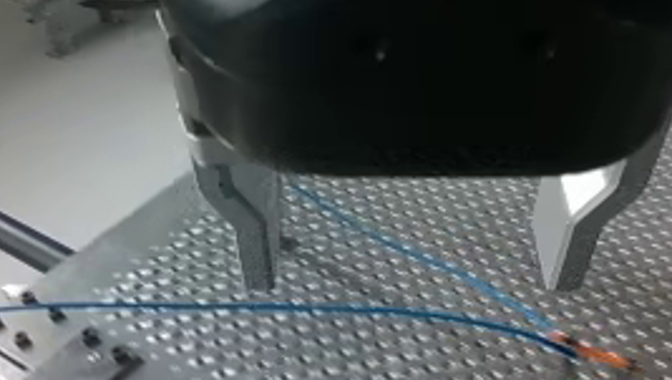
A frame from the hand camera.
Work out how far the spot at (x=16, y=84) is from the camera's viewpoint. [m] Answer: Around 2.220 meters.
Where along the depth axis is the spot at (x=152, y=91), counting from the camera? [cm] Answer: Around 216.3 centimeters.
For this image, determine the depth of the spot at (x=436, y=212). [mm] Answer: Around 664 millimeters.
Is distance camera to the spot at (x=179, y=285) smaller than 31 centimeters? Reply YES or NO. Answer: NO.
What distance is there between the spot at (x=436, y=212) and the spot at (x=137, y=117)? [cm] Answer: Around 154.6 centimeters.
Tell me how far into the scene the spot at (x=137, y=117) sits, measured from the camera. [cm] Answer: Around 206.5 centimeters.
